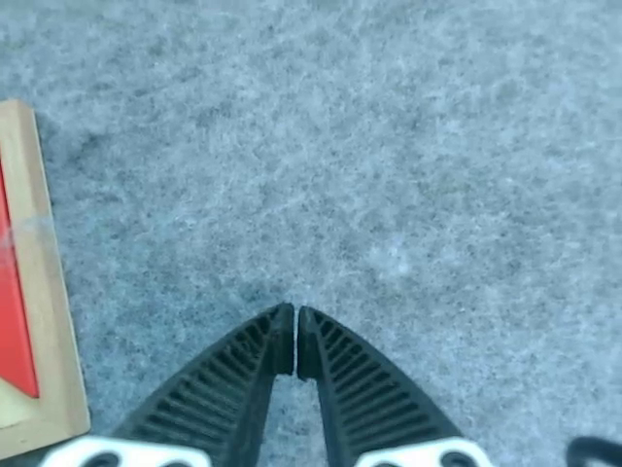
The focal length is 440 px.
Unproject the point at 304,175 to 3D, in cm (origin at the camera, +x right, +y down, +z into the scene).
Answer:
(-0.6, -2.0, 14.7)

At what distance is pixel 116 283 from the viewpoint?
14.9 centimetres

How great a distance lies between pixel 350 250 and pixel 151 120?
3.43 inches

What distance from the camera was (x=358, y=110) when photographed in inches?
5.87

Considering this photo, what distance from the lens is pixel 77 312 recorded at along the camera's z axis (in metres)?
0.149

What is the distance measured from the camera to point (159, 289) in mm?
146

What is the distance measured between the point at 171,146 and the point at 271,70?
4.5 centimetres

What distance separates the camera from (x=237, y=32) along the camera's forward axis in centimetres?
16.3

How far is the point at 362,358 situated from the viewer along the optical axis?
0.103 metres

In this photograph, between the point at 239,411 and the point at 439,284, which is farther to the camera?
the point at 439,284

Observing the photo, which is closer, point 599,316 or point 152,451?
point 152,451

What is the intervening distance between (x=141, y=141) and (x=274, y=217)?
58 mm

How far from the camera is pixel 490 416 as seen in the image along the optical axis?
0.418ft

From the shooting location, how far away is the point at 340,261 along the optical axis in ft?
0.461

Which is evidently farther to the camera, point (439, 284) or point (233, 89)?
point (233, 89)

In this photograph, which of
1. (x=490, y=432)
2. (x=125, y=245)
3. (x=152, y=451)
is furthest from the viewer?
(x=125, y=245)

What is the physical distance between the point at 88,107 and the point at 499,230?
15.2cm

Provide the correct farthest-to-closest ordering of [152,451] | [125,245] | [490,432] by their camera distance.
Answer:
[125,245], [490,432], [152,451]

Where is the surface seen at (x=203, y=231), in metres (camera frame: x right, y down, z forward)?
(-0.040, -0.001, 0.148)

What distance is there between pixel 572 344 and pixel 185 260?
0.403 feet

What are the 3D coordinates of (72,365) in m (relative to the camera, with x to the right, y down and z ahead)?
(-0.080, 0.042, 0.140)

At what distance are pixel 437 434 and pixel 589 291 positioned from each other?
7.9 centimetres

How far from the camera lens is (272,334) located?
110 mm
